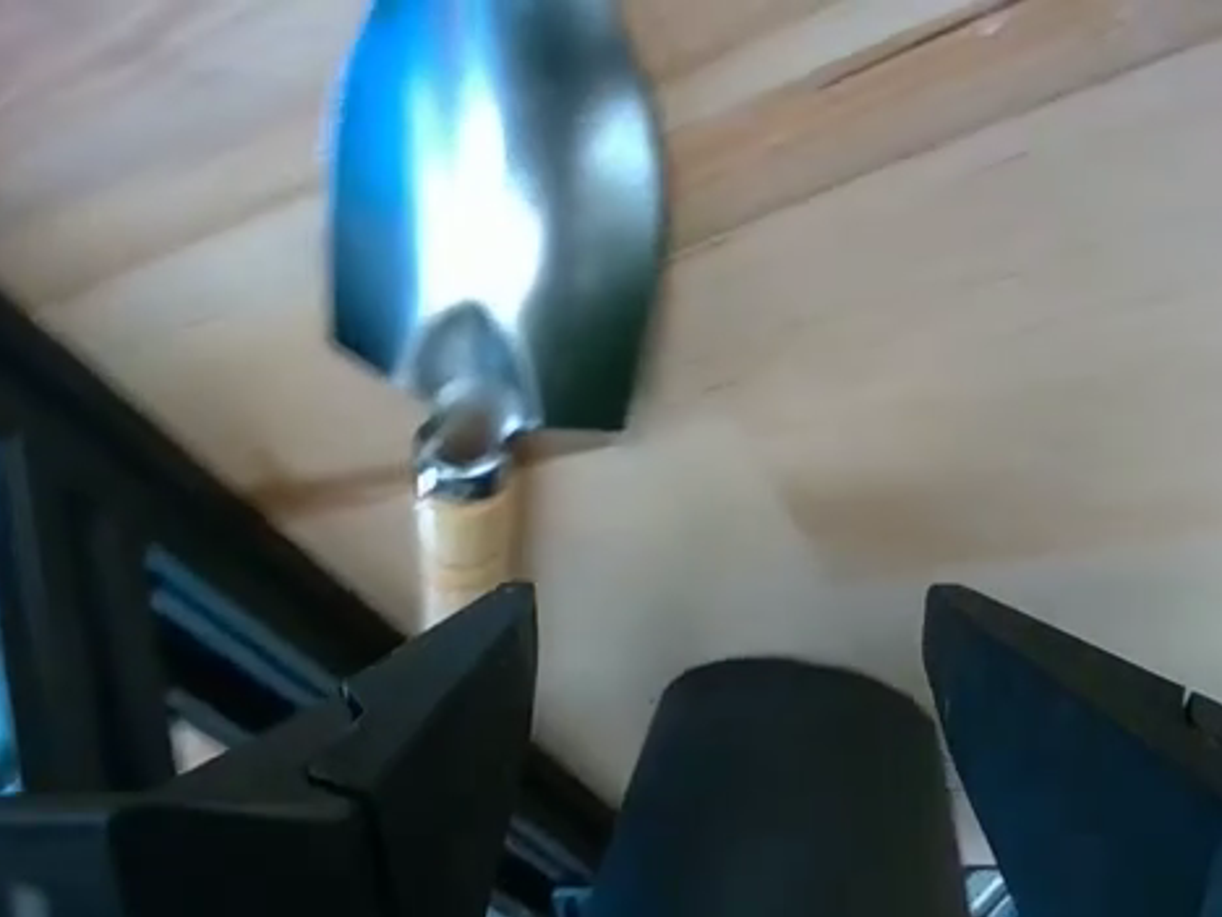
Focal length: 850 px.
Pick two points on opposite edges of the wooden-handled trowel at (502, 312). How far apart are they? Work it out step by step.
Actual span ~ 4.5 cm
Edge pixels: (335, 312), (648, 312)
Span in the image = 648 - 335 = 313 px
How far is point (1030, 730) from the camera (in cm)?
7.6
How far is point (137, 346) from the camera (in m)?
0.142
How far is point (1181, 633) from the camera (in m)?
0.152
